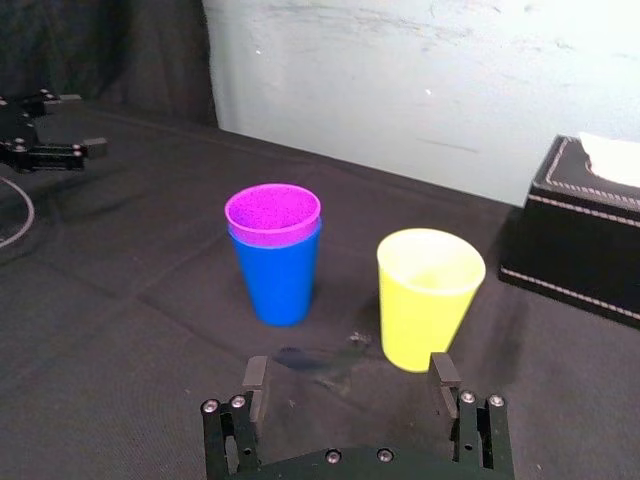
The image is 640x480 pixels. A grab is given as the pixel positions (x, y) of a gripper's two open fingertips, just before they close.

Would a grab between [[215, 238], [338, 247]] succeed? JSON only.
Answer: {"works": true}

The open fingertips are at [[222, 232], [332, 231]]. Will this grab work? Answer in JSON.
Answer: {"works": true}

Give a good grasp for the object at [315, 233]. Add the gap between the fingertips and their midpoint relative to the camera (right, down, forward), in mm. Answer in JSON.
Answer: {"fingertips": [[215, 247], [335, 238]], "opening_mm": 85, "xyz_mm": [-34, -3, 281]}

